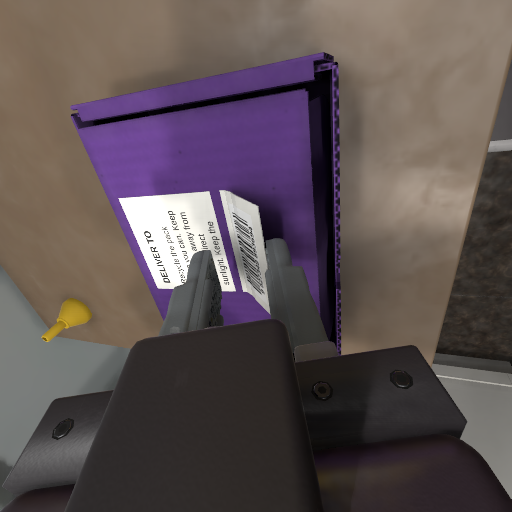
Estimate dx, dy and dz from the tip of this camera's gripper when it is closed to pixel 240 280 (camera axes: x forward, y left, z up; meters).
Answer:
(0.041, 0.003, -0.012)

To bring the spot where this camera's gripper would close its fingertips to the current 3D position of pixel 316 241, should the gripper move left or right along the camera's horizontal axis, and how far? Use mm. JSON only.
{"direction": "right", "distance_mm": 44}

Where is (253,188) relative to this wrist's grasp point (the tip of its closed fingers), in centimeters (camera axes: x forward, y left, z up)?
(0.1, -0.6, 4.4)

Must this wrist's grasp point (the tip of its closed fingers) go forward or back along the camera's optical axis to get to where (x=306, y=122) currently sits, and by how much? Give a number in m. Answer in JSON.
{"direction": "back", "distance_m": 0.024}

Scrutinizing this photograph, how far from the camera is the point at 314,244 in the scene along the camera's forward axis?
6.65 inches

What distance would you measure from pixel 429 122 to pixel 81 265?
38.2cm

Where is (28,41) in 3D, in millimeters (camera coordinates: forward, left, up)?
(217, 175, 165)

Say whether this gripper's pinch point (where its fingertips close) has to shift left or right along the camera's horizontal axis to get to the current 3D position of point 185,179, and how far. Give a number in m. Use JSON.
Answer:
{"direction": "left", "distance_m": 0.034}

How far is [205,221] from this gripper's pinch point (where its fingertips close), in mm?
42

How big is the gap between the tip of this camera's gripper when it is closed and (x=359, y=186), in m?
0.110

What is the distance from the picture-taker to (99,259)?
0.336 m

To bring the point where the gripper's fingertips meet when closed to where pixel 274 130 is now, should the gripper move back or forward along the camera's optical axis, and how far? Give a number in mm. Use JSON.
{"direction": "back", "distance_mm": 18}

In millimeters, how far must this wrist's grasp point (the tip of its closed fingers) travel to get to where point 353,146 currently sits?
114

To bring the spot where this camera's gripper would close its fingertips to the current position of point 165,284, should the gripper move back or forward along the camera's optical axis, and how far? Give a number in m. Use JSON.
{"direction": "forward", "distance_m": 0.063}

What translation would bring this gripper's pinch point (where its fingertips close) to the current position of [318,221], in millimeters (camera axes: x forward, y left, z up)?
(10, -45, 26)

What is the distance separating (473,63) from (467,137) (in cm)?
3.9

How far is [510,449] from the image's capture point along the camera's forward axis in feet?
2.973

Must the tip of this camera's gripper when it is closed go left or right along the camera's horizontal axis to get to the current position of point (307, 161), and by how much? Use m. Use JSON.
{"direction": "right", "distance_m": 0.034}

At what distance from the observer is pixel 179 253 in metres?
0.200

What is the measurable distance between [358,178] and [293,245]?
0.076 meters
